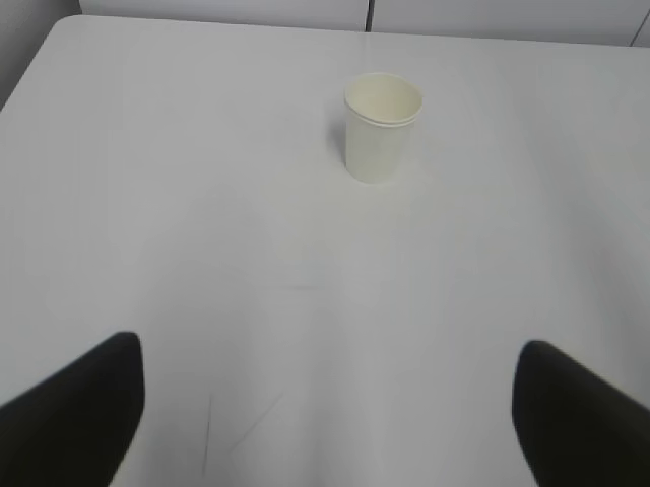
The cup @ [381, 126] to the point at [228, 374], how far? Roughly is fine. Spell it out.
two hundred twenty-six millimetres

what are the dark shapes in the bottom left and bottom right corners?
they look like the blurry black fingers of the gripper.

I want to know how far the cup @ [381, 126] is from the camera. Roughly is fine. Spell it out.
four hundred eleven millimetres

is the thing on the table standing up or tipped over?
standing upright

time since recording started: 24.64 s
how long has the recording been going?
it's been going for 24.64 seconds.

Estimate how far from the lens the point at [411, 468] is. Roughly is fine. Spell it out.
three hundred fourteen millimetres

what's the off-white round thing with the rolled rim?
it looks like a plain paper cup.

